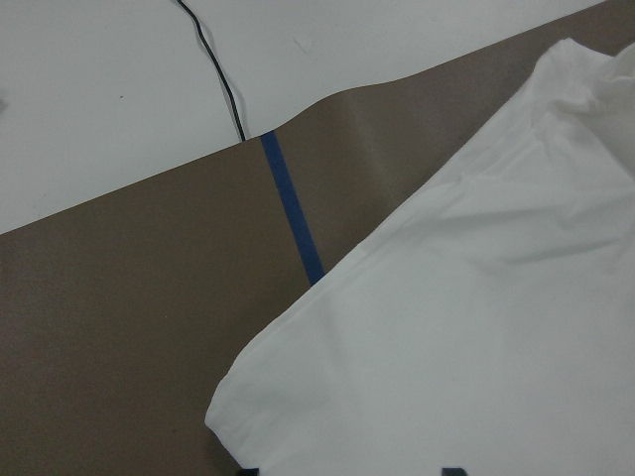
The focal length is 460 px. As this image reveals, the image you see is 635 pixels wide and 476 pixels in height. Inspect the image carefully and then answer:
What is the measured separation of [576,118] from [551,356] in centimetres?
14.2

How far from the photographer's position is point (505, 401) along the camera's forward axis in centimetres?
22.8

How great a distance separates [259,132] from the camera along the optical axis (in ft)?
1.393

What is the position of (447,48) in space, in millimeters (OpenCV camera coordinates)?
(119, -177, 423)

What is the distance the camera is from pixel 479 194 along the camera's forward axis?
0.267 meters

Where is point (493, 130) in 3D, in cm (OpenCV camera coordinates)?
(10.6, -6.7, 27.9)

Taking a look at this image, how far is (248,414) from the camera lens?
9.64 inches

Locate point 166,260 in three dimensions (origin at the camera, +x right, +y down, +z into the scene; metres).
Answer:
(-0.094, 0.012, 0.285)

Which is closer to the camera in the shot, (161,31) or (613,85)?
(613,85)

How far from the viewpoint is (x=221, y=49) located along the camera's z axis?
18.43 inches

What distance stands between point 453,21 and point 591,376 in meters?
0.343

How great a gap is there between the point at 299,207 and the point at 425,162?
0.266ft

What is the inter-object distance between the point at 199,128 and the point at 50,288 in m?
0.207

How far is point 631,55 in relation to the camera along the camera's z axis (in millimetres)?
281

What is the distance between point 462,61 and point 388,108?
0.190 ft

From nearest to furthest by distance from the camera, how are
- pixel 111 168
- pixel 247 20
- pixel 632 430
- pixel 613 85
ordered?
pixel 632 430 → pixel 613 85 → pixel 111 168 → pixel 247 20

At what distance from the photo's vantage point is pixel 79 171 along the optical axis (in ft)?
1.446

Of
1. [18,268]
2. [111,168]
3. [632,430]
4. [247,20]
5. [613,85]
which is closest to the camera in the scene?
[632,430]

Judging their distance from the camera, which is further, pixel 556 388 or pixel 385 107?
pixel 385 107

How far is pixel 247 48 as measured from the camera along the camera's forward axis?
463 millimetres

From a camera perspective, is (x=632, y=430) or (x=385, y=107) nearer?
(x=632, y=430)

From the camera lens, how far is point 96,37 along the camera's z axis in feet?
1.648

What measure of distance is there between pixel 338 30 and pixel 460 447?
1.268 ft
